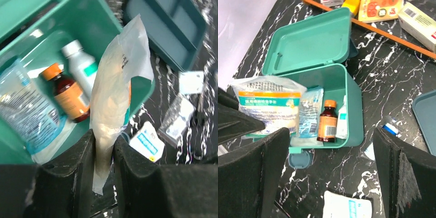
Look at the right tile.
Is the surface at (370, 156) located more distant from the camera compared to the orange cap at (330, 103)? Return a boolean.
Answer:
false
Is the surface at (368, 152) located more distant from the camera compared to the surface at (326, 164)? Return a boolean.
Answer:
false
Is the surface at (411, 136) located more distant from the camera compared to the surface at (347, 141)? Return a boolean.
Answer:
true
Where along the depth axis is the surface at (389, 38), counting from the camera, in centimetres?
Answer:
40.2 cm
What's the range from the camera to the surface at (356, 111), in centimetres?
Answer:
36.1 cm
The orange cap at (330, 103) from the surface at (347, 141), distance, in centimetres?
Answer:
14.0 cm
